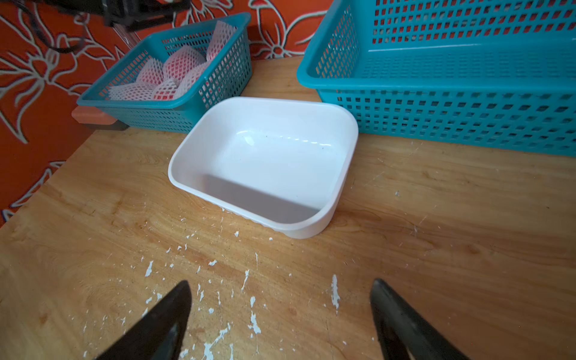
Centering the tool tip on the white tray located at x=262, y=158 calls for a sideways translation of 34 mm to the left.
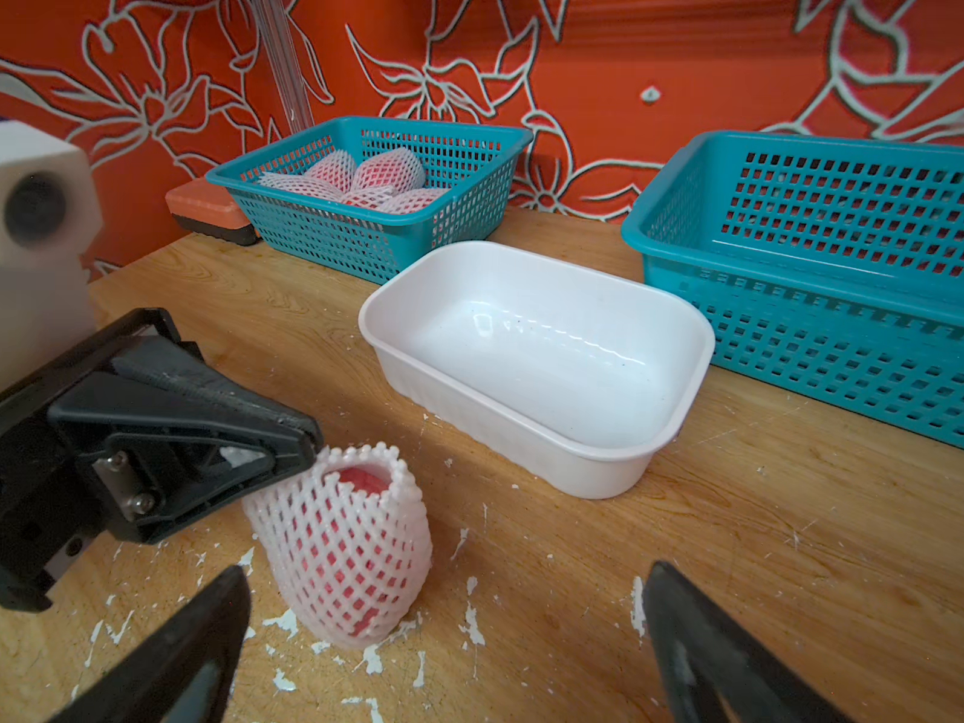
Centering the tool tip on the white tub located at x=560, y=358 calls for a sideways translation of 98 mm to the right.
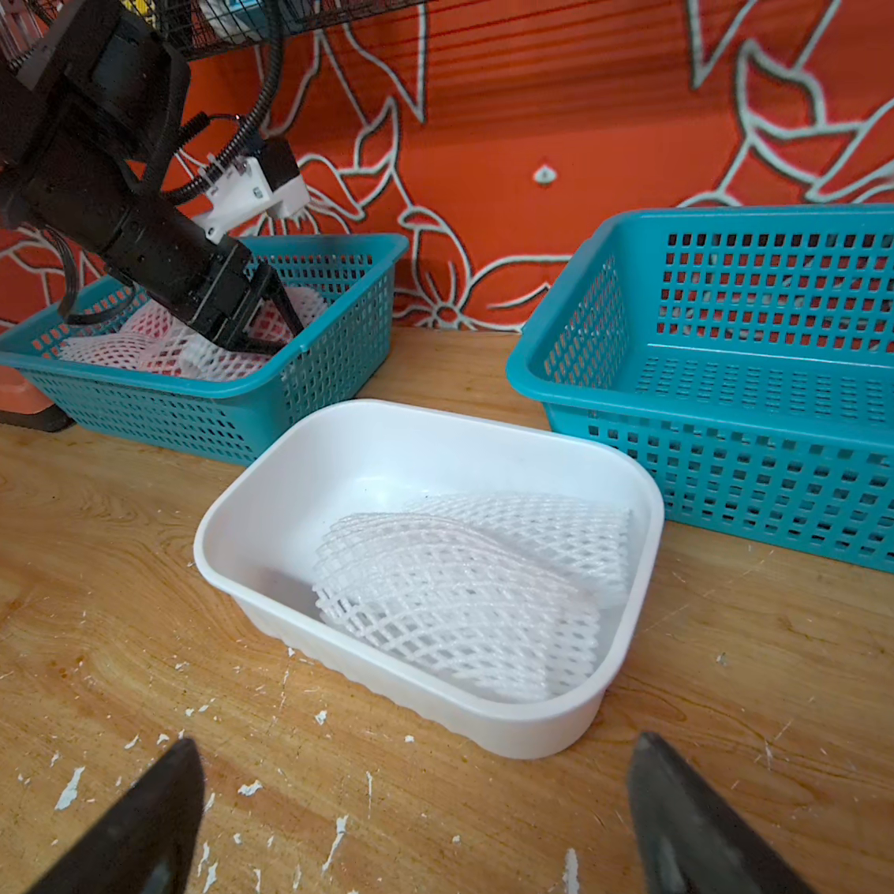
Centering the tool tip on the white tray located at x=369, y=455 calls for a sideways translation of 41 mm to the left.
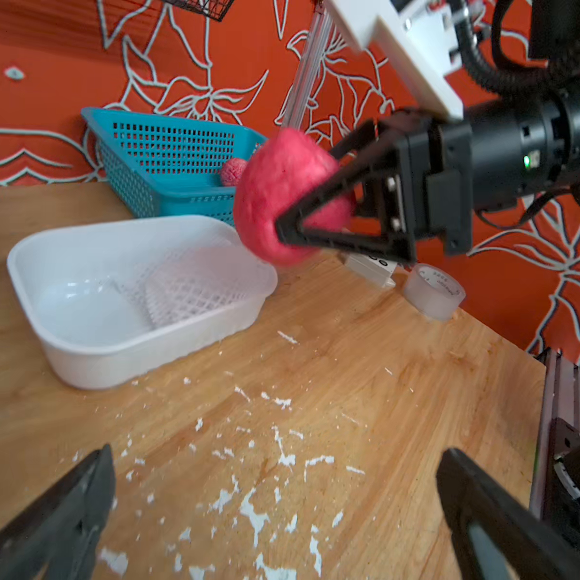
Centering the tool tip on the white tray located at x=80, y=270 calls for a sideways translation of 214 mm to the left.
